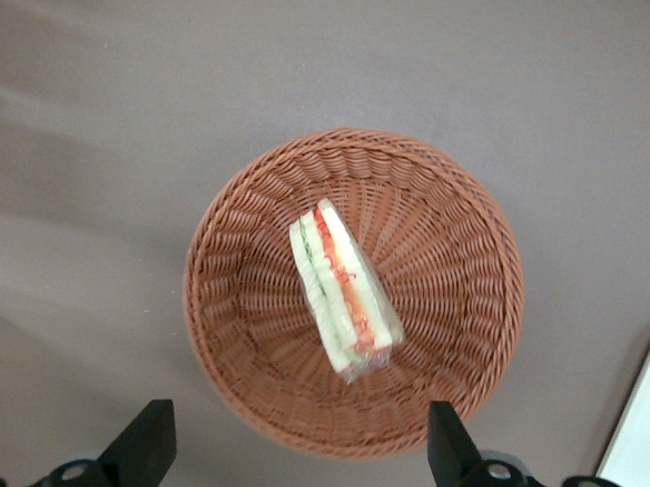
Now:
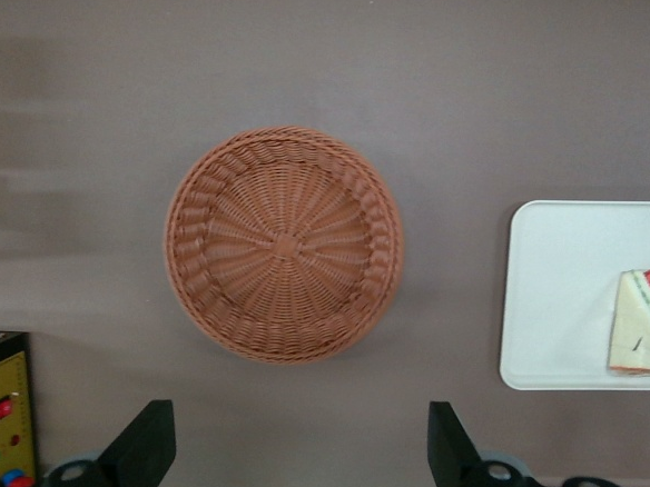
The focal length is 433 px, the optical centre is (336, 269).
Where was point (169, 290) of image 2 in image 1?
[178, 306]
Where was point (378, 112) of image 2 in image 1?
[526, 151]
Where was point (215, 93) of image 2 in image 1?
[313, 64]
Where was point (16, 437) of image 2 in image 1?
out of view
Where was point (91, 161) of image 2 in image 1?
[121, 109]
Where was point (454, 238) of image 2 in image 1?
[572, 342]
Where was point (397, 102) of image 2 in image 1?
[556, 144]
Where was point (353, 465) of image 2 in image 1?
out of view
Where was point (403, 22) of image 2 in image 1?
[599, 37]
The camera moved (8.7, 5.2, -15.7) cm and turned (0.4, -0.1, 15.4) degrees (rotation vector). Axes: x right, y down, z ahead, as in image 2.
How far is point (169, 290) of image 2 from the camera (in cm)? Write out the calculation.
In image 1: (178, 306)
Lens distortion: small
Without the rotation = (178, 306) rotated by (-0.4, 0.1, -15.4) degrees = (195, 350)
Parallax in y = 350 - 290 = 60 px
Pixels from centre = 350 - 269 = 81 px
Depth = (focal length * move down - pixels from centre * move ahead) / parallax = (433 * 5.2 - 81 * (-15.7)) / 60 = (2251.6 - (-1271.7)) / 60 = 3523.3 / 60 = 58.7 cm
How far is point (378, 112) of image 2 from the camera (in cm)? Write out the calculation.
In image 1: (526, 151)
Lens distortion: small
Without the rotation = (526, 151) rotated by (-0.4, 0.1, -15.4) degrees = (489, 108)
Parallax in x = 489 - 378 = 111 px
Pixels from centre = 489 - 336 = 153 px
Depth = (focal length * move right - pixels from centre * move ahead) / parallax = (433 * 8.7 - 153 * (-15.7)) / 111 = (3767.1 - (-2402.1)) / 111 = 6169.2 / 111 = 55.6 cm
